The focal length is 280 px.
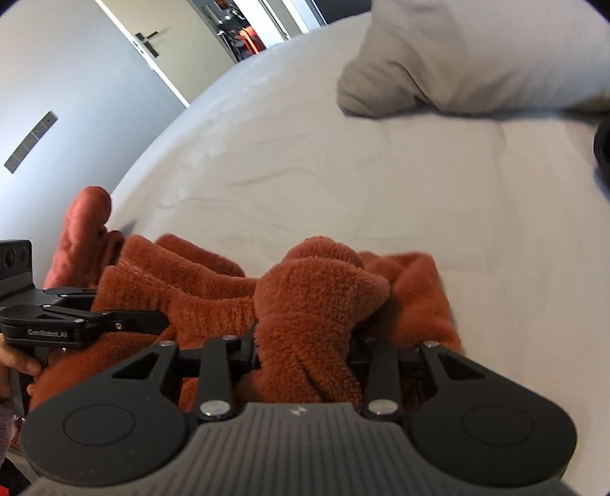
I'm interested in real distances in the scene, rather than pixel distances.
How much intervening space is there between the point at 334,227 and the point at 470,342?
0.481 ft

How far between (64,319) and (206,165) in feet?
1.265

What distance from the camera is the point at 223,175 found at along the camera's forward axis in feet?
1.325

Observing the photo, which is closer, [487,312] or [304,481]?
[304,481]

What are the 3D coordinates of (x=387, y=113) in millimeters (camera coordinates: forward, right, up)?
(297, 98, 171)

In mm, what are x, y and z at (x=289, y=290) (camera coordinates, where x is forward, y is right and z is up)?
(99, -5, -11)

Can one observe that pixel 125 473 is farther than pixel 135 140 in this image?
No

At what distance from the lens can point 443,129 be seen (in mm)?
249

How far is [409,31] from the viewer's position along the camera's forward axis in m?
0.263

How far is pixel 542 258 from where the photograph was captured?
0.142 meters

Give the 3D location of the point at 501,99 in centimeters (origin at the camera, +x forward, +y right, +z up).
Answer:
(20.0, 19.7, 15.8)

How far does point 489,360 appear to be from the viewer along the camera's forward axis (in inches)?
5.20

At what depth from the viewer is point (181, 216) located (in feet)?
1.305

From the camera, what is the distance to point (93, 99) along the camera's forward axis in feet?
3.906

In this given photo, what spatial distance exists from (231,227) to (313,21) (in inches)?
82.23

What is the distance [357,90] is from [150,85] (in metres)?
1.904

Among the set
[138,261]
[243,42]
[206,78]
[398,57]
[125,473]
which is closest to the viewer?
[125,473]

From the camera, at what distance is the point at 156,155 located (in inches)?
28.84

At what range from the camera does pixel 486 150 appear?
21.0cm

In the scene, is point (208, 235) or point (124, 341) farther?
point (208, 235)

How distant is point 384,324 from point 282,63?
839 millimetres

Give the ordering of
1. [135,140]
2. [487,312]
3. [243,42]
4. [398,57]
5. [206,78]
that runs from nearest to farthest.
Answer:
[487,312] < [398,57] < [135,140] < [206,78] < [243,42]

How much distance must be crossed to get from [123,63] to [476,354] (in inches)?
86.13
